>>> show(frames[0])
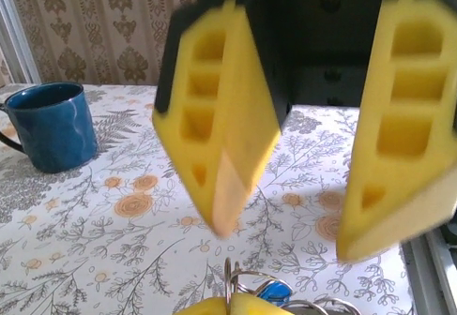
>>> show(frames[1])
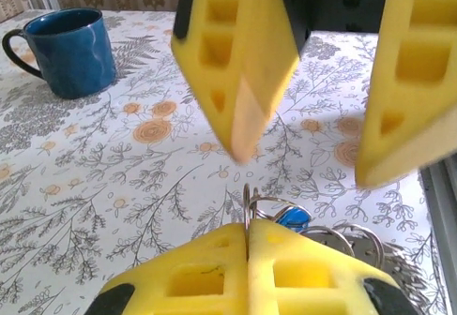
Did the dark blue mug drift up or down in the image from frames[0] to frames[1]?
up
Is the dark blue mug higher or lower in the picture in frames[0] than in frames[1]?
lower
